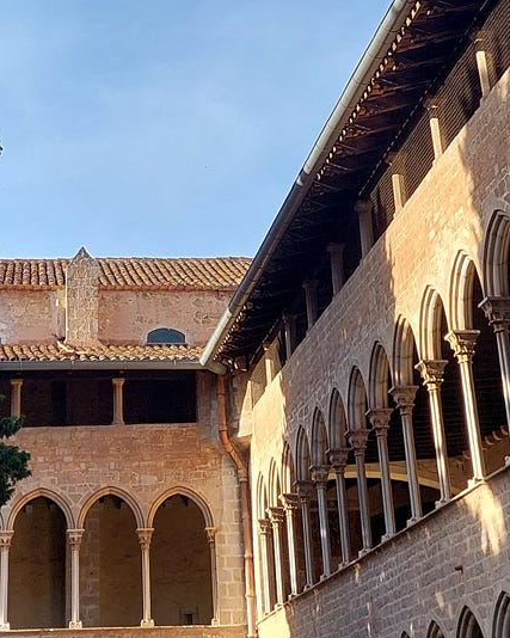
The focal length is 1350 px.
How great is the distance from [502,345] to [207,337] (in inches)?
701

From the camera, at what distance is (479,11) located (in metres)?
15.0

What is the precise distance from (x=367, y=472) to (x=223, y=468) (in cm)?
371

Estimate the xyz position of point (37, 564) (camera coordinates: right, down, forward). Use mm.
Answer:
(-4775, 5392, 29426)

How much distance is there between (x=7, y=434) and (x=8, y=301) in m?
14.1

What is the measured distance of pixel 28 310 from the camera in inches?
1242

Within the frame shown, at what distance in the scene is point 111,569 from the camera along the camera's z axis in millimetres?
29436

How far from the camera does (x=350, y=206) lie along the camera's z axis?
19.9m

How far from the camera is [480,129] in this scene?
14.5 meters

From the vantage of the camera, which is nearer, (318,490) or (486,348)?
(486,348)

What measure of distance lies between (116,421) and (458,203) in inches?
526

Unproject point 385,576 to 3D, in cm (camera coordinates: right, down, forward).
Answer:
(175, 348, 1846)

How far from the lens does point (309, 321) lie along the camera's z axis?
864 inches

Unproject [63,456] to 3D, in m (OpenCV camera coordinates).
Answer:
(-3.83, 2.76, 26.82)

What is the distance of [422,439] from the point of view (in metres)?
23.9

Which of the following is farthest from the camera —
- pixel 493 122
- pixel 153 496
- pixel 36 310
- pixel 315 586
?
pixel 36 310

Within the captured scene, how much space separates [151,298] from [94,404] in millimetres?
4582

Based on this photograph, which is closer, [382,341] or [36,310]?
[382,341]

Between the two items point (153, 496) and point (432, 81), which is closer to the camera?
point (432, 81)

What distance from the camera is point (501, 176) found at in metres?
13.9

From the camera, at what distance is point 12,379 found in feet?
87.4

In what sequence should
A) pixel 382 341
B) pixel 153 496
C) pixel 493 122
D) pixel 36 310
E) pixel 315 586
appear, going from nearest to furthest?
pixel 493 122
pixel 382 341
pixel 315 586
pixel 153 496
pixel 36 310

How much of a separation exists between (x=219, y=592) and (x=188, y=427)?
10.9 ft
